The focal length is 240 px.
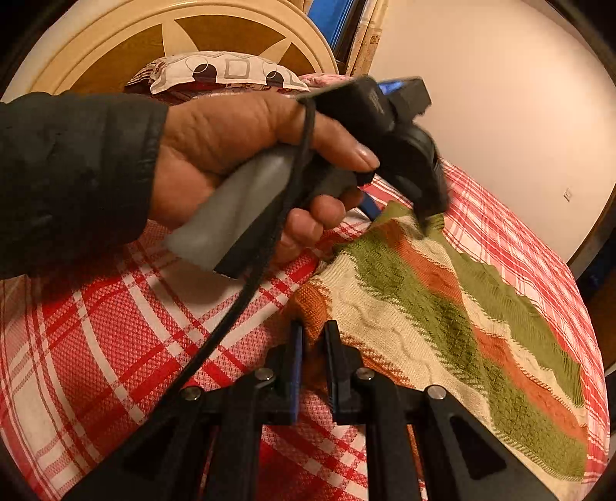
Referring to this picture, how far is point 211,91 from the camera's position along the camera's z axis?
1.562 ft

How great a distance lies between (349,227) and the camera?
222 mm

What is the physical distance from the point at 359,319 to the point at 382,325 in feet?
0.05

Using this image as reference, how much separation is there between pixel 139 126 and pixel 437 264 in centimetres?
22.5

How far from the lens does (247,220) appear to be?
99 millimetres

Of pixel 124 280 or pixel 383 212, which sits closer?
pixel 124 280

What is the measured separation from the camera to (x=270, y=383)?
2.88 inches

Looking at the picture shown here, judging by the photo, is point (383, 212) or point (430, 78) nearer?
point (383, 212)

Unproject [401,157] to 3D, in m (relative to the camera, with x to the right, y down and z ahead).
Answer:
(0.053, -0.062, 0.120)

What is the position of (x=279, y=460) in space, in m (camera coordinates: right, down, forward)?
(-0.014, 0.088, 0.080)

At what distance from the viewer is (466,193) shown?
541 millimetres

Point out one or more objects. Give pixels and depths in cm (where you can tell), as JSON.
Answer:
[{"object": "round headboard", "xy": [115, 50]}, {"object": "red plaid bed", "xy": [115, 328], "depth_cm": 9.4}, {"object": "small knitted sweater", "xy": [442, 308], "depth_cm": 15.2}]

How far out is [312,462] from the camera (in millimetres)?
83

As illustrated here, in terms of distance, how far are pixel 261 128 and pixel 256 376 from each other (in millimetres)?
101

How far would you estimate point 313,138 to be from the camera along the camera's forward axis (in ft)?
0.33

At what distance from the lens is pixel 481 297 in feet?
0.69

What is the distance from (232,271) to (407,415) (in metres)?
0.09

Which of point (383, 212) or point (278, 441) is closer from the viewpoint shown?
point (278, 441)
